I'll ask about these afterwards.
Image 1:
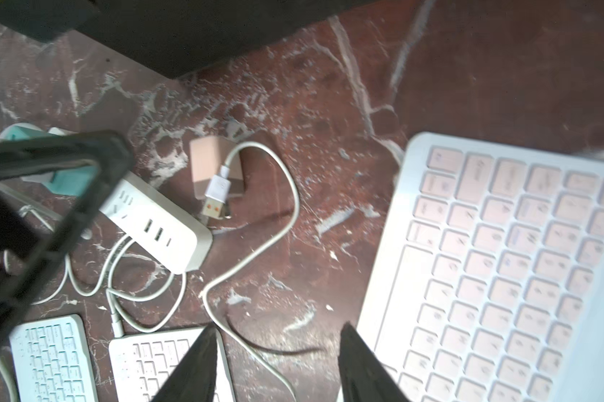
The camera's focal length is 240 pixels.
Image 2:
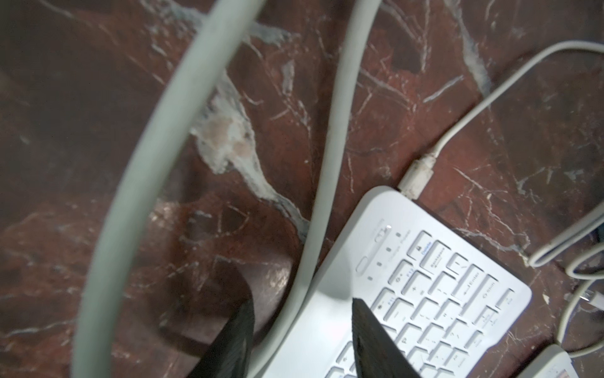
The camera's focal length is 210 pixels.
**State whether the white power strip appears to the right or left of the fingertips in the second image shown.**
right

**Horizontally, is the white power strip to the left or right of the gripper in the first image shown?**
left

